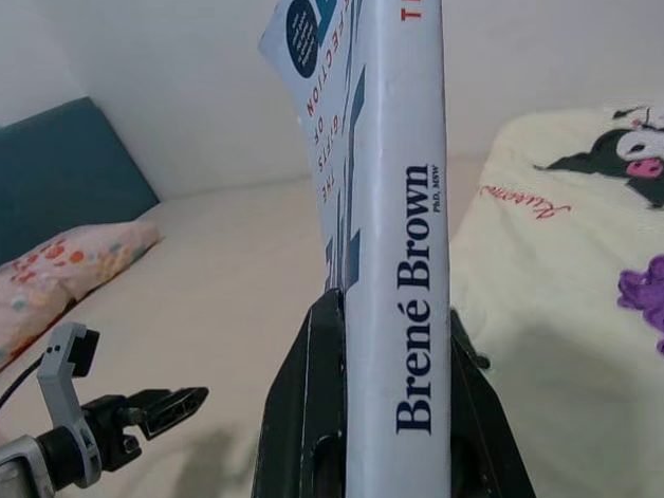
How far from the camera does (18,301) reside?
40.32 inches

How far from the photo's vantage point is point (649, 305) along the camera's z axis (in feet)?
1.264

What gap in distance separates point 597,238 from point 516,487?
0.502 m

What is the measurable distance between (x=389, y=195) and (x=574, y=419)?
1.093 feet

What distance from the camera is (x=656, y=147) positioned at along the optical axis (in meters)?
0.579

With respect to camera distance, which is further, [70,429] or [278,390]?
[70,429]

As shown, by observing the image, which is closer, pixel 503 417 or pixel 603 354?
pixel 503 417

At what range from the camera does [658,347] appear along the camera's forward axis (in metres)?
0.348

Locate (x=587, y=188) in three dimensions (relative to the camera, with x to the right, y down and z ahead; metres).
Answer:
(0.340, -0.080, 0.568)

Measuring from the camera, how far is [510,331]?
42.2cm

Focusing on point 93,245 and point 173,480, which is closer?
point 173,480

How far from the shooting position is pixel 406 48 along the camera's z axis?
6.9cm

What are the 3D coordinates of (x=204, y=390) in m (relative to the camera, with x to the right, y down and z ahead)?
(-0.131, 0.145, 0.442)

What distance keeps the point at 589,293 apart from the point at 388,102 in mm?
440

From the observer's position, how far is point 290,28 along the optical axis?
7.12 inches

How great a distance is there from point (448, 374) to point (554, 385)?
1.133ft

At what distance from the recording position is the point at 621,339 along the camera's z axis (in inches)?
14.58
